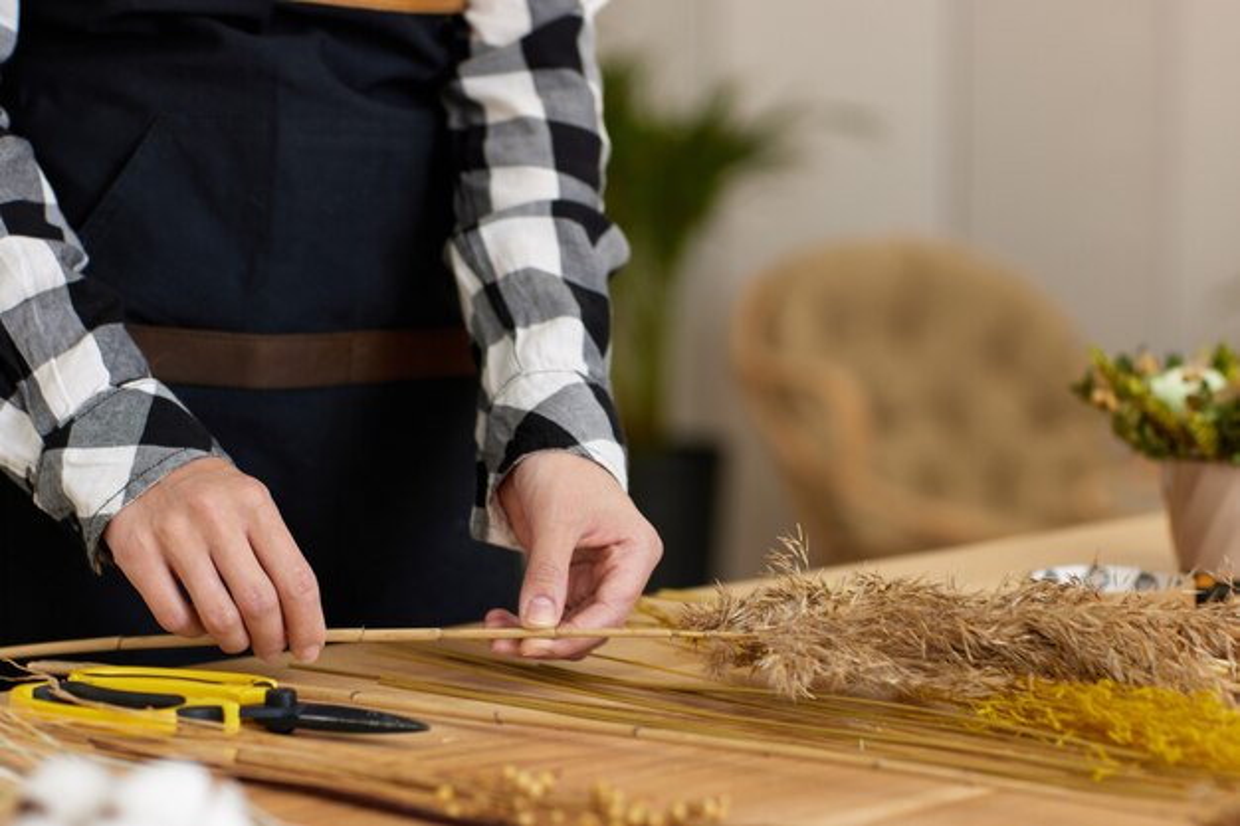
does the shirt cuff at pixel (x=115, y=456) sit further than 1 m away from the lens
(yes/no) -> Yes.
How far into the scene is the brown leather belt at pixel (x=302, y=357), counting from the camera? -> 1.95 m.
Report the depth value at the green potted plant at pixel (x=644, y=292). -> 4.58 m.
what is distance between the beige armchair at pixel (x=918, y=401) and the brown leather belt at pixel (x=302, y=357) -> 2.48 m.
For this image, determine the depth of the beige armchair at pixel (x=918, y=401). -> 4.33 m.
